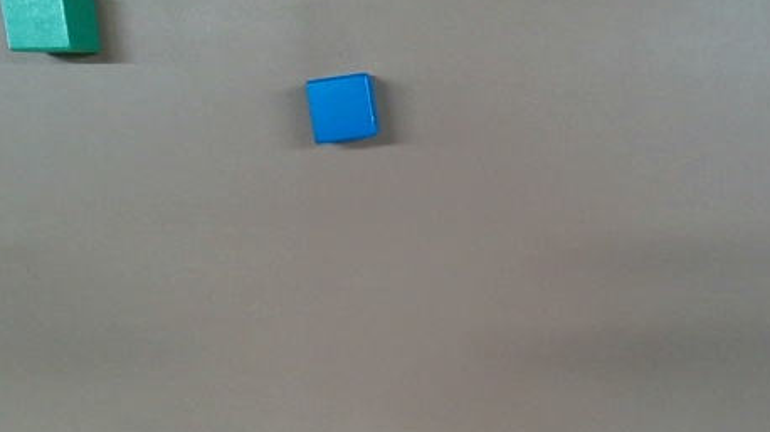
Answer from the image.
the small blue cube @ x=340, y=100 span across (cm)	5.1
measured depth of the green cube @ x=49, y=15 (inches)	19.4
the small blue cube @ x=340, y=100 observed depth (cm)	51.4
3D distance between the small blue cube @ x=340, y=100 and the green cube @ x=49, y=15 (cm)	22.9
